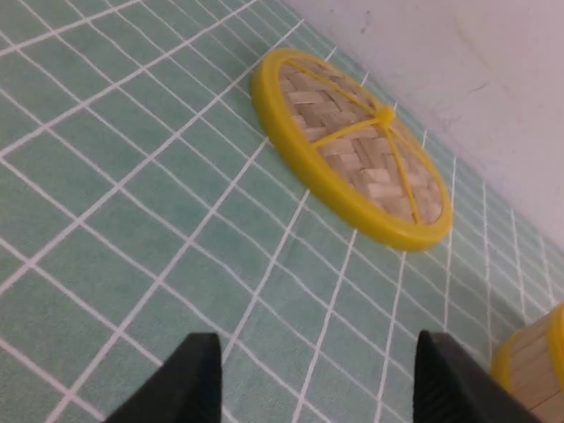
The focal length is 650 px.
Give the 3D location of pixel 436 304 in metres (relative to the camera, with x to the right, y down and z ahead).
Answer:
(0.115, 0.069, 0.481)

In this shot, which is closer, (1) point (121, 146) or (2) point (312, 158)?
(1) point (121, 146)

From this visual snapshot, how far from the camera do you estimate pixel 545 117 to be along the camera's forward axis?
0.77 meters

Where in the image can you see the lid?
(352, 147)

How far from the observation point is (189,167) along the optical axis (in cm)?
38.4

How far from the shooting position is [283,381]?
31.3 cm

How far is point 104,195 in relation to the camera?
31.7 centimetres

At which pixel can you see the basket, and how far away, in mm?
(557,363), 431 mm

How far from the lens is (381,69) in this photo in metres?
0.79

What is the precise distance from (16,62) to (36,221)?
0.11m

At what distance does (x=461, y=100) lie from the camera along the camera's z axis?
30.88 inches

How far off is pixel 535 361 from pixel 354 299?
0.464ft

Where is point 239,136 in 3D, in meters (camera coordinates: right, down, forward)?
(-0.029, -0.052, 0.449)

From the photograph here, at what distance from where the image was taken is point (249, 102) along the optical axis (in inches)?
19.62

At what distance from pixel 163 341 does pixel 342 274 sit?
0.17 meters

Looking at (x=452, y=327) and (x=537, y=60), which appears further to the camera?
(x=537, y=60)

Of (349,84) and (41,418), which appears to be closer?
(41,418)

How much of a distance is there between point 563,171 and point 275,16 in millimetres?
403

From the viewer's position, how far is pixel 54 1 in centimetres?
40.8
